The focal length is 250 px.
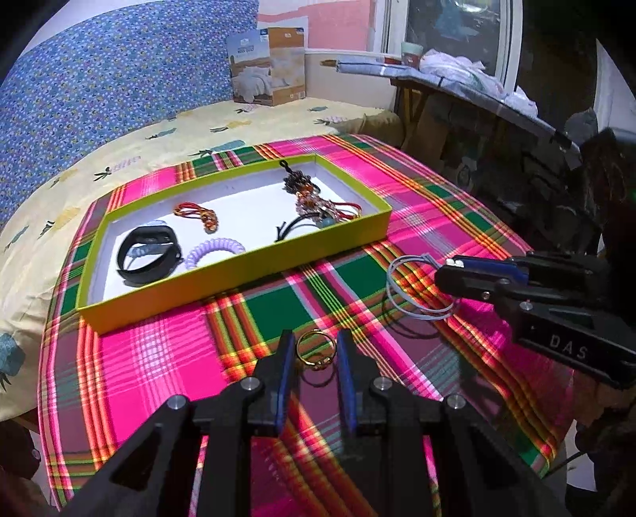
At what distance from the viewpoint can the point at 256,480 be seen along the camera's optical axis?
0.092 meters

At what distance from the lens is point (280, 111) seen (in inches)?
39.95

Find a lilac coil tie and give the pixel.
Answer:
(215, 246)

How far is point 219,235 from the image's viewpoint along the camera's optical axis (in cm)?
22.0

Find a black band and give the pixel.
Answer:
(148, 255)

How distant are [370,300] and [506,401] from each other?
0.134 metres

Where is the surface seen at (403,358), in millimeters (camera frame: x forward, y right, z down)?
(147, 59, 56)

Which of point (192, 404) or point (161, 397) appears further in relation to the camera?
point (161, 397)

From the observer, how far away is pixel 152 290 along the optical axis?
0.456 ft

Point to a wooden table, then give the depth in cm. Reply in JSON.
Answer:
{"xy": [457, 96], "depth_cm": 38.7}

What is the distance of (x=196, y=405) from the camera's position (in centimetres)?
6.8

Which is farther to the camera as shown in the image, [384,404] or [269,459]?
[269,459]

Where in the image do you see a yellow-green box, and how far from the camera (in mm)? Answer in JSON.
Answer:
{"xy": [239, 265], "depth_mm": 163}

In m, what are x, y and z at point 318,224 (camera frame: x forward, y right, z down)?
(0.230, 0.003, -0.047)

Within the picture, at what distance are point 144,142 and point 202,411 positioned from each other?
47.72 inches

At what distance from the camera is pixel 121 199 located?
0.279m

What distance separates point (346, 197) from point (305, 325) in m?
0.164

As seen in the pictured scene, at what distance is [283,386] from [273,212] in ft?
0.659

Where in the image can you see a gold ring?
[316,352]

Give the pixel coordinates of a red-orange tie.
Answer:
[199,213]

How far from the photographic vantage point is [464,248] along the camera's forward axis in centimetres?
22.9

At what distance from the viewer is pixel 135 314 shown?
0.144 m

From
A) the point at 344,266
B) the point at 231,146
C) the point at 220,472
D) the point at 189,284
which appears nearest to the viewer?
the point at 220,472
